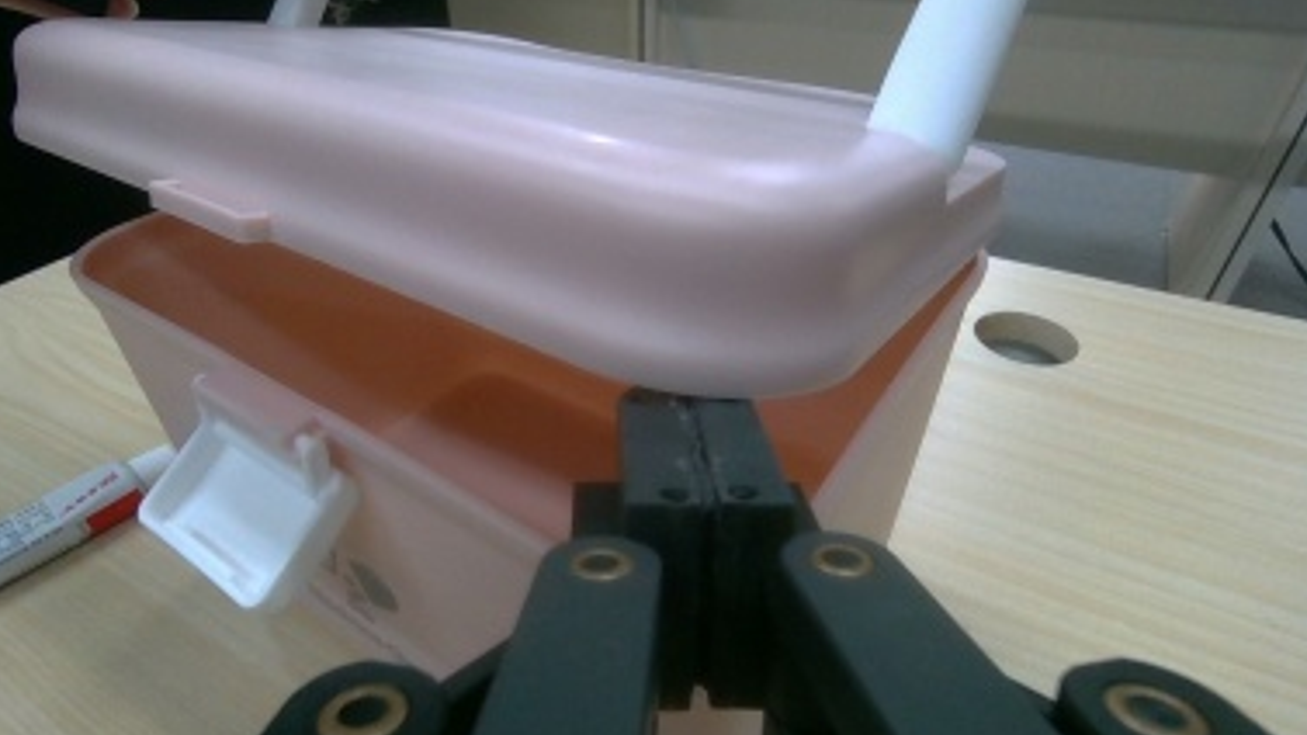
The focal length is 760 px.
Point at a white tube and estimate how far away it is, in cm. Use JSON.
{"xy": [958, 32], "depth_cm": 13.1}
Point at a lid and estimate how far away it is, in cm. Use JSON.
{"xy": [667, 223], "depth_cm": 8.8}
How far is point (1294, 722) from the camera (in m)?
0.226
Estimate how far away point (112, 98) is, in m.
0.172
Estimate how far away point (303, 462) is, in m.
0.145
